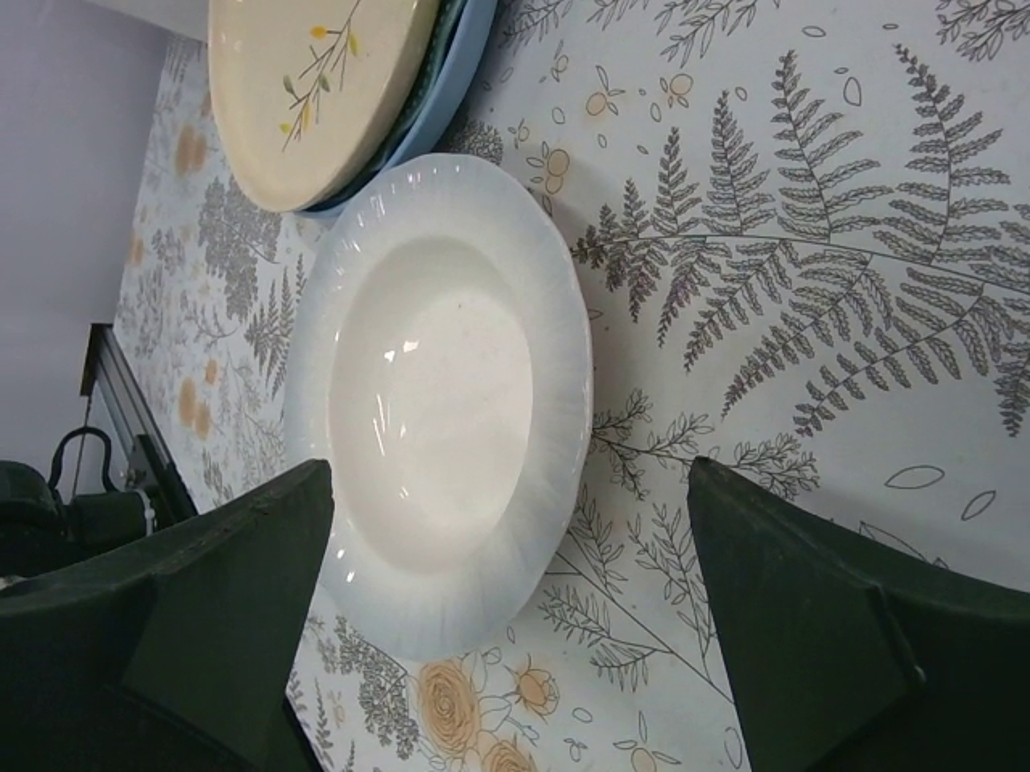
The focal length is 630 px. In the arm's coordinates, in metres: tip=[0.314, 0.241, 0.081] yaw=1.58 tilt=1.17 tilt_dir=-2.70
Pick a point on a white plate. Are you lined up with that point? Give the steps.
White plate: at (441, 370)
Spot straight below the gripper: (663, 471)
Offset right in the image ≈ -0.103 m
Offset up in the image ≈ 0.042 m
Image right, in the arm's axes = (cos(yaw), sin(yaw)) = (cos(1.58), sin(1.58)) = (-0.009, 1.000)
Image up, in the arm's axes = (-sin(yaw), cos(yaw)) = (-1.000, -0.009)
Move = offset right × image right + offset up × image up = -0.103 × (-0.009, 1.000) + 0.042 × (-1.000, -0.009) = (-0.041, -0.103) m
Goal = tip + move = (0.314, 0.241) + (-0.041, -0.103) = (0.273, 0.138) m
Distance to move = √((-0.041)² + (-0.103)²) = 0.111 m
Lined up (within 0.02 m)? 0.111 ≥ 0.02, so no
